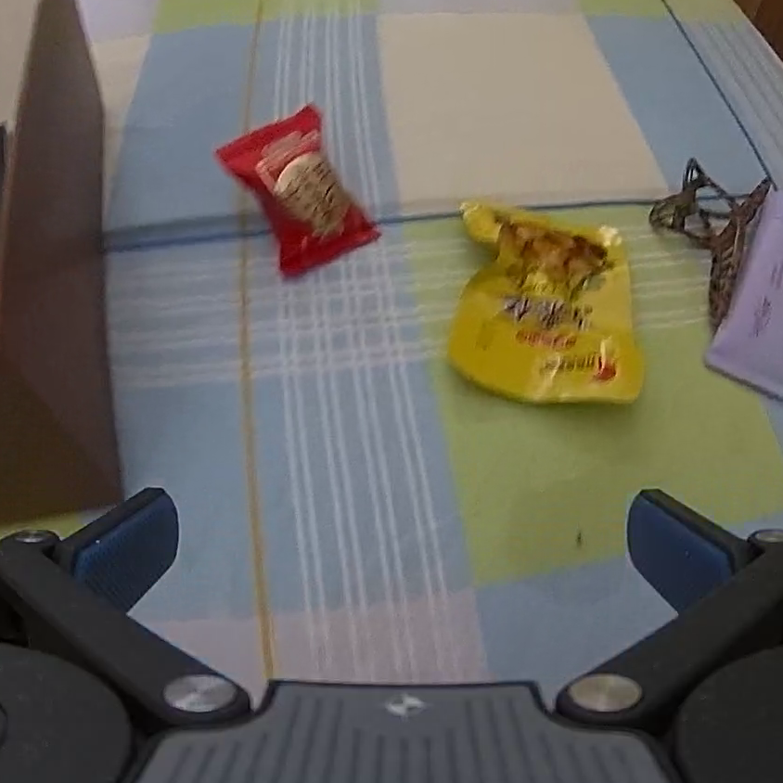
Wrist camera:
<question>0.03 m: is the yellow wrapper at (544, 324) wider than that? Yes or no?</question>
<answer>yes</answer>
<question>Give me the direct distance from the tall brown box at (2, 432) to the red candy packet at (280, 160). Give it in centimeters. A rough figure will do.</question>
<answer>approximately 17 cm</answer>
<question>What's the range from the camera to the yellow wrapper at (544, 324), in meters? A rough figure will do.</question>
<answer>approximately 0.28 m</answer>
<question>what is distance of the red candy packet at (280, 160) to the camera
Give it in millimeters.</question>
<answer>approximately 291 mm</answer>
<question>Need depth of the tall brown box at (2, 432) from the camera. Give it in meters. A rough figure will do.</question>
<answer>approximately 0.17 m</answer>
